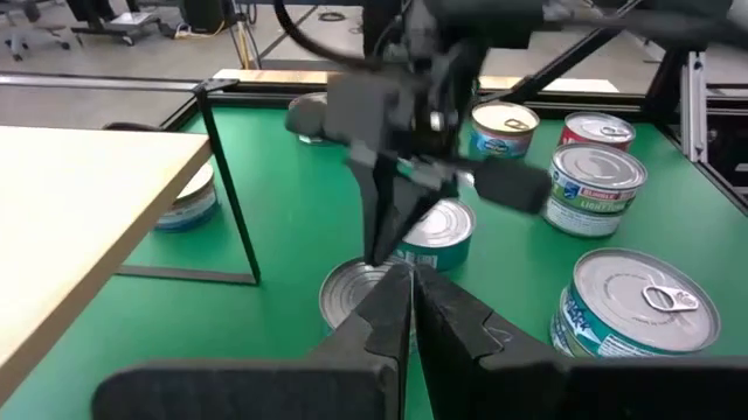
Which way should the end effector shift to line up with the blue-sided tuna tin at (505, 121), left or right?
right
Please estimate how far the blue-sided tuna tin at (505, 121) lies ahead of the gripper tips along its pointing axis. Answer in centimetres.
40.9 cm
